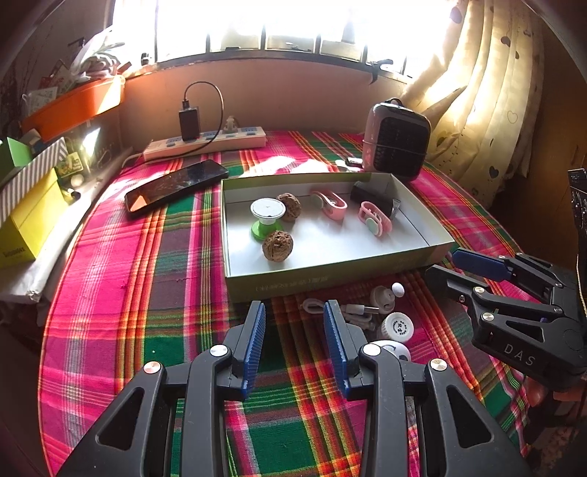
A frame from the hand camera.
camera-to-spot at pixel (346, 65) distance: 44.1cm.
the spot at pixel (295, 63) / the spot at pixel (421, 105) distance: 37.4cm.
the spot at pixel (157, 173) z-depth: 33.6cm.
